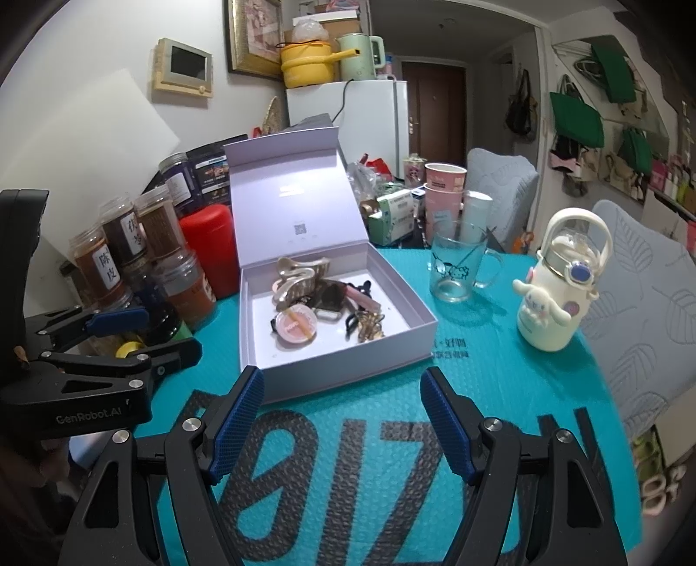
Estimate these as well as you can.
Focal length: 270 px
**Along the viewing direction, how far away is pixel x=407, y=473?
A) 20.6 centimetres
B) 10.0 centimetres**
A

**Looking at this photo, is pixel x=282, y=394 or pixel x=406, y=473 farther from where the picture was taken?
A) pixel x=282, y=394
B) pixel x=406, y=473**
A

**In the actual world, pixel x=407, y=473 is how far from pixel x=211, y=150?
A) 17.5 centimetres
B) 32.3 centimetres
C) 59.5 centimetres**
C

